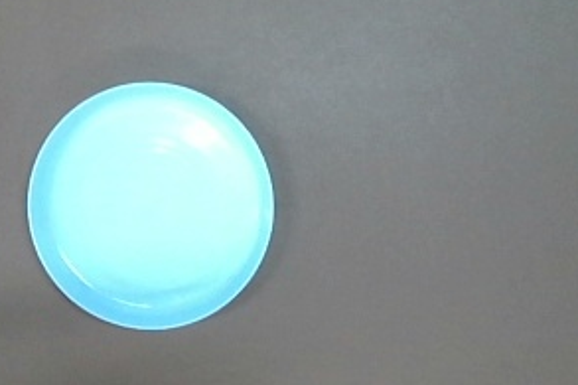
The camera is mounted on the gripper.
Q1. What's the actual width across the plate near (152, 208)? Use centimetres. Roughly is fine. Tell me briefly.
A1. Roughly 19 cm.

